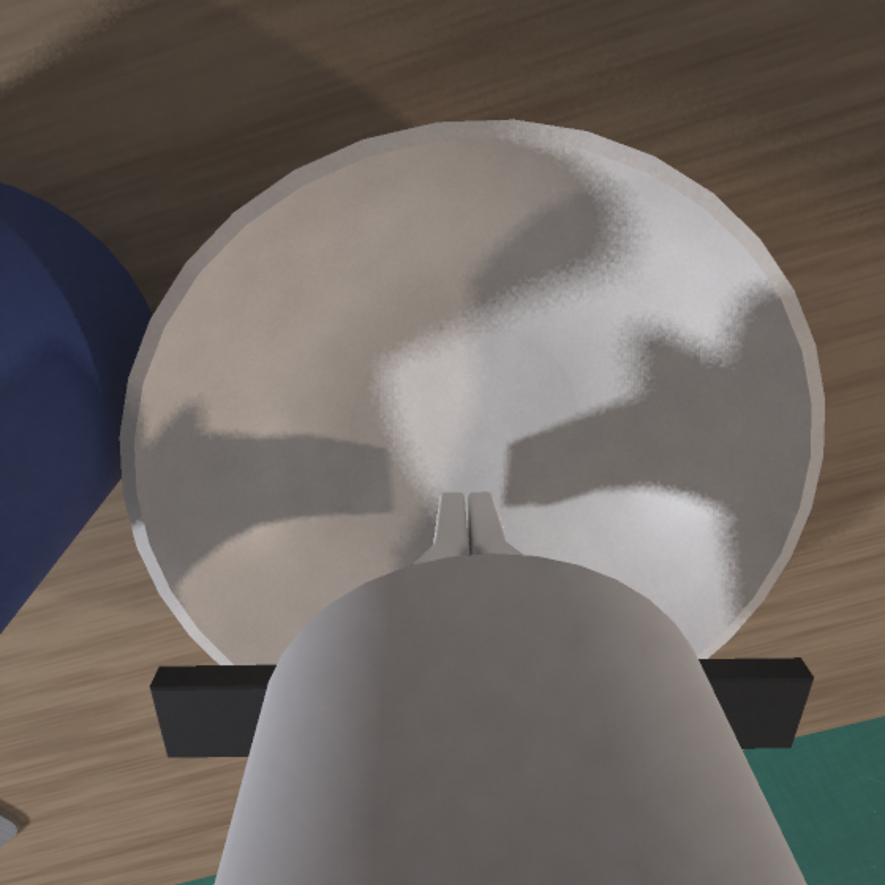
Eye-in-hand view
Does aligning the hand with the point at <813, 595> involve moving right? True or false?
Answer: True.
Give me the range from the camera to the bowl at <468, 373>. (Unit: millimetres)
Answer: 185
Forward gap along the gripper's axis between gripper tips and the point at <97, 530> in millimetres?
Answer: 14
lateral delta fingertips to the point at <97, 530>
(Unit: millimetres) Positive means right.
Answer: -107
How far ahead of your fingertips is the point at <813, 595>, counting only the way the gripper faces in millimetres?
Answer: 20
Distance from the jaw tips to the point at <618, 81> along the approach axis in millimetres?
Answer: 21
